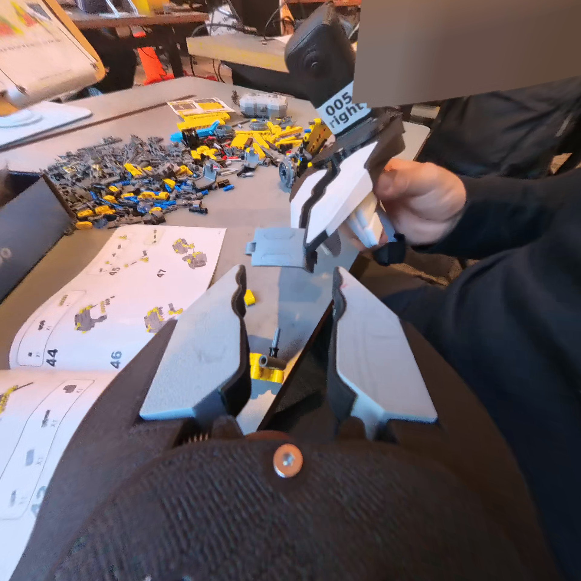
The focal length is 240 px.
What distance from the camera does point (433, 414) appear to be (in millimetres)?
62

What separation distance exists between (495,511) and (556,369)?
0.108m

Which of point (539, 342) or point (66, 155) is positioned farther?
point (66, 155)

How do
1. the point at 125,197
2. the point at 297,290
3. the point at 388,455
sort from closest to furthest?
the point at 388,455 < the point at 297,290 < the point at 125,197

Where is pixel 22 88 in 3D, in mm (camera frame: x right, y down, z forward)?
(-395, -298, 359)

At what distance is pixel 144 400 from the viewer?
6.5cm

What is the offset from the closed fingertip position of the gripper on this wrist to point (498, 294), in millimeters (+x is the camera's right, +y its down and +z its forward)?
(132, 18, 2)

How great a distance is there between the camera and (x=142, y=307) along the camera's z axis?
0.204 meters

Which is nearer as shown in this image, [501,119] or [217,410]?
[217,410]

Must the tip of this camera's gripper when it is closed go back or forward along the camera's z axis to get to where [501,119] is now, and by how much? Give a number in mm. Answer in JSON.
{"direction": "forward", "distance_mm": 615}

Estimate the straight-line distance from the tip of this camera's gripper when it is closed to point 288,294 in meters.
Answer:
0.087

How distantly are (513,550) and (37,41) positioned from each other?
2.454ft

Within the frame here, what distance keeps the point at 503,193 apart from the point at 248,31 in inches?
38.51

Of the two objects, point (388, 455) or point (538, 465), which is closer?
point (388, 455)

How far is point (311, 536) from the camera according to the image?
41 mm

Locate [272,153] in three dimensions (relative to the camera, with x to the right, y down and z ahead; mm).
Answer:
(-31, -243, 432)

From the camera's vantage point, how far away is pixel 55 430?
0.134 metres

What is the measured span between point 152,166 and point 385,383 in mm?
459

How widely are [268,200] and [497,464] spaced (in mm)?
341

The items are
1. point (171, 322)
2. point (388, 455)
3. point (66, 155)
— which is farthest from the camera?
point (66, 155)

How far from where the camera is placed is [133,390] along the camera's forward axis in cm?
6.7

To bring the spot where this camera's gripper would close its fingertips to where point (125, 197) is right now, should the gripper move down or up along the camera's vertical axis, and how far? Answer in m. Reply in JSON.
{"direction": "up", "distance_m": 0.107}

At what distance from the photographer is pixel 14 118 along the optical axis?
0.458 meters

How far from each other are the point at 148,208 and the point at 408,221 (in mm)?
305

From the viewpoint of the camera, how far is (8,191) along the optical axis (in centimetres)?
24.8

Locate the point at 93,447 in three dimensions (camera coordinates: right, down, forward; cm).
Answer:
(-4.5, 3.6, 5.5)

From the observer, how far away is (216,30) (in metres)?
0.882
